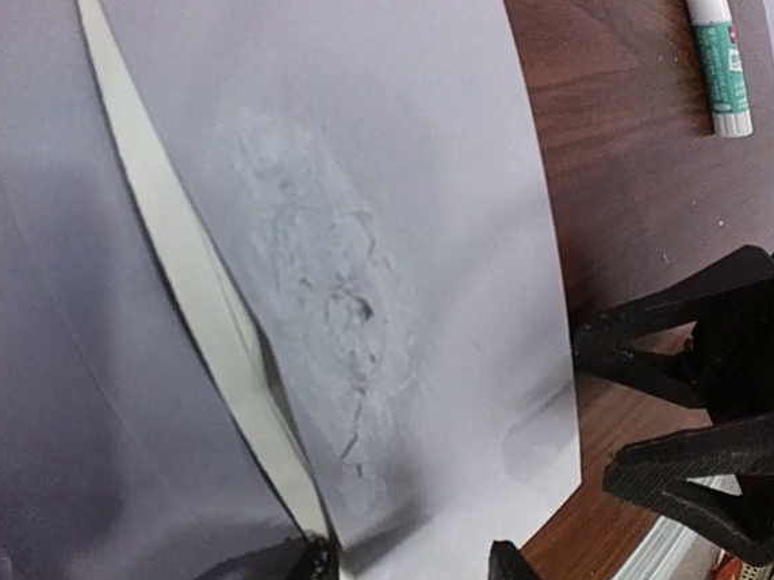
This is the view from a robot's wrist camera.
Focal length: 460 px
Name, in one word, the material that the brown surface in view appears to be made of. Wood
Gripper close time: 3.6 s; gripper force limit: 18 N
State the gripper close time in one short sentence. The gripper close time is 3.6 s.
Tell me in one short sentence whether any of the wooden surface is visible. Yes, part of the brown wooden surface is visible.
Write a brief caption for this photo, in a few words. Smeared paper on a wooden table
what's the side-to-side gap from the fingers to the glue stick at (716,56) right: 16.0 centimeters
